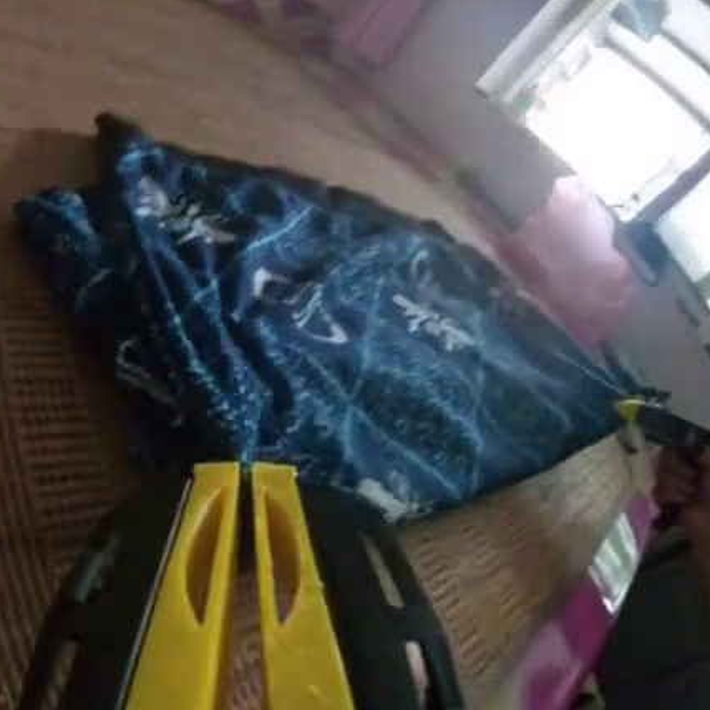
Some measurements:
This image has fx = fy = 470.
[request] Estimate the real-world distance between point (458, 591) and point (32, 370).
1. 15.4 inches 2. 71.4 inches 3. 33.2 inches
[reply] 1
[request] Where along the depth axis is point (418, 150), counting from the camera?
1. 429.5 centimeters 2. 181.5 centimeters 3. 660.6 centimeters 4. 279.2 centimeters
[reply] 2
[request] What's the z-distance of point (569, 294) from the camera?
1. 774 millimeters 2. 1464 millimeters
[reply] 2
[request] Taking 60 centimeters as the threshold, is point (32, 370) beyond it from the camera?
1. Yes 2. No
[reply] 2
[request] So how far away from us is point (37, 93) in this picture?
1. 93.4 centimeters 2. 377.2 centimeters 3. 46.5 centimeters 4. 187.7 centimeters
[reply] 3
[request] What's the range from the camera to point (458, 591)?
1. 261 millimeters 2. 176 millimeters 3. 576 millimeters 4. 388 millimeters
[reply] 4
